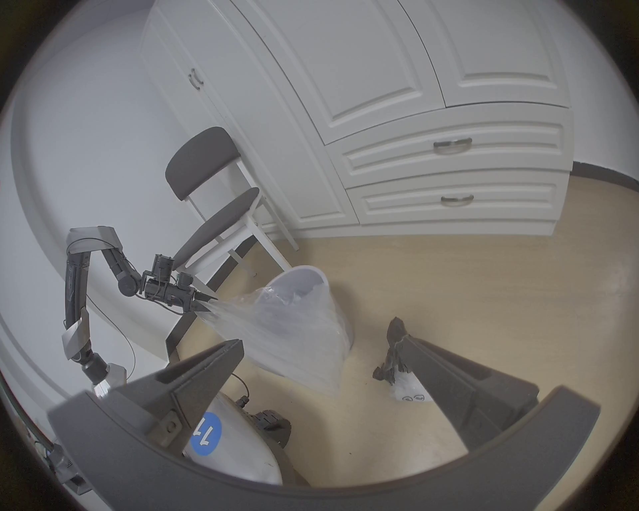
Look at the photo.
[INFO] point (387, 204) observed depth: 61.6 cm
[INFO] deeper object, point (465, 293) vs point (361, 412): point (465, 293)
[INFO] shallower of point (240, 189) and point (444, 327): point (444, 327)
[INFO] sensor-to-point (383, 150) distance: 46.5 cm
